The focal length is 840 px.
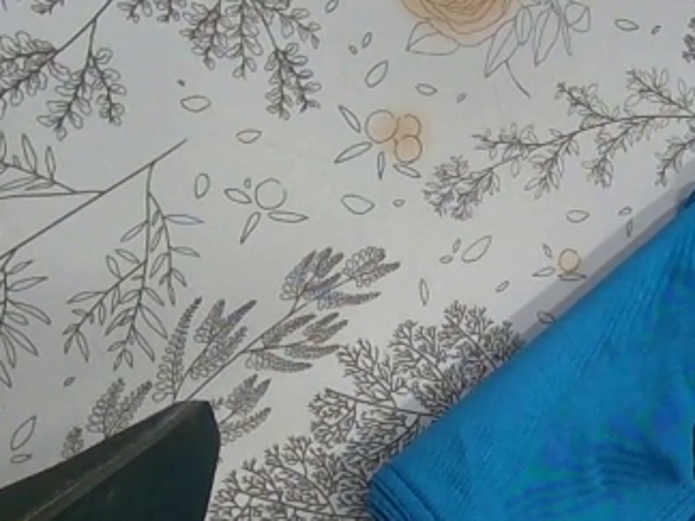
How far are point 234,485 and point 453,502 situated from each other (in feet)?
0.195

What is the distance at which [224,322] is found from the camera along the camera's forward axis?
8.97 inches

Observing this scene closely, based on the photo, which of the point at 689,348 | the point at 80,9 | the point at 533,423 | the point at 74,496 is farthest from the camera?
the point at 689,348

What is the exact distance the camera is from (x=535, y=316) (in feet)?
0.834

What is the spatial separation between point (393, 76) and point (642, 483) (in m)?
0.146

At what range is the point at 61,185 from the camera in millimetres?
216

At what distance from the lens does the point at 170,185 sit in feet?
0.733

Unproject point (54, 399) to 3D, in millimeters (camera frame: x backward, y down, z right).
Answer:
(-216, 35, -72)

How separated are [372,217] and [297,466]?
72 mm

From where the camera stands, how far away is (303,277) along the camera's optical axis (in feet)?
0.766

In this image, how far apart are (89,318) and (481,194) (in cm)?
11.3

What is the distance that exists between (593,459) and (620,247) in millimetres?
68

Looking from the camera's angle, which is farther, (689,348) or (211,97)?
(689,348)

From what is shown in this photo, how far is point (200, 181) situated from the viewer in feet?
0.740

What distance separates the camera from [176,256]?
0.735 ft

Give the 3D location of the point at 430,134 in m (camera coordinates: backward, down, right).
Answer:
(-0.243, -0.036, 0.024)

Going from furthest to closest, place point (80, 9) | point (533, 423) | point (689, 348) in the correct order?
point (689, 348) > point (533, 423) > point (80, 9)

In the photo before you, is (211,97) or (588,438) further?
(588,438)

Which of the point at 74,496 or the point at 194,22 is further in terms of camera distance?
the point at 194,22

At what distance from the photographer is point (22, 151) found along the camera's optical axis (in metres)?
0.214

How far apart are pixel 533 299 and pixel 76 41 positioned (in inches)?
5.60

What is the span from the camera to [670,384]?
0.858 ft

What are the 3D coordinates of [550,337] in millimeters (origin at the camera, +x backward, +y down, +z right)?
(-241, 23, 60)
